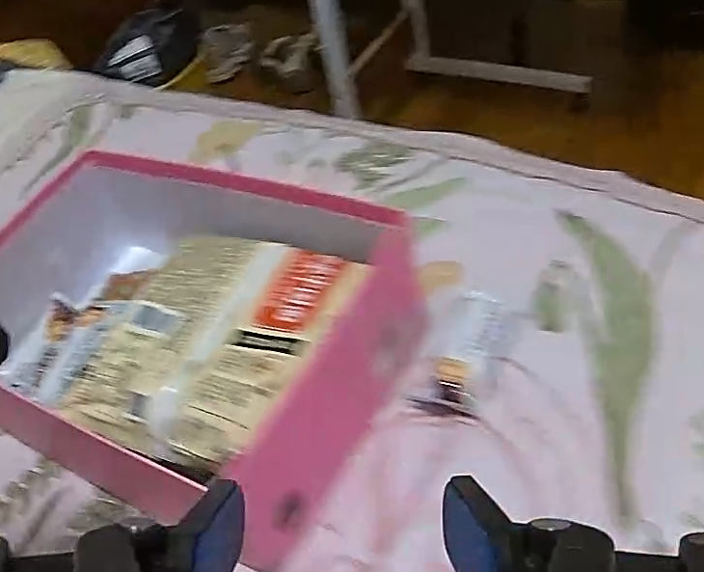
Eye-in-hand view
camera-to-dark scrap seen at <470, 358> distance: 45cm.
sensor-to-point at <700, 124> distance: 128cm.
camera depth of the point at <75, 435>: 37cm.
